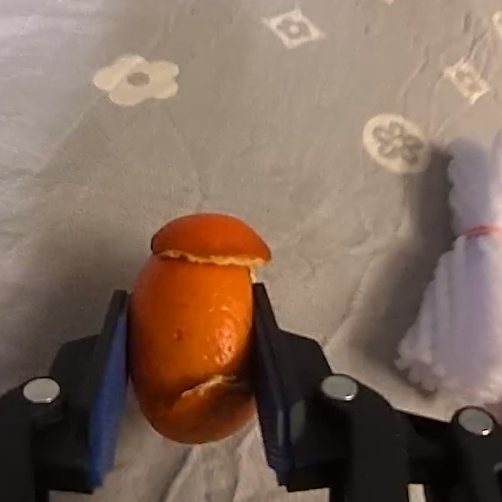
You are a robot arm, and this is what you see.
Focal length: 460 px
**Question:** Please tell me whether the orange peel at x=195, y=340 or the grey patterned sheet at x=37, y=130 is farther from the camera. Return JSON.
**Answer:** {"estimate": "grey patterned sheet"}

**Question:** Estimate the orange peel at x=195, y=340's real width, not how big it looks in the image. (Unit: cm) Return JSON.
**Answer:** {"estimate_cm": 3.0}

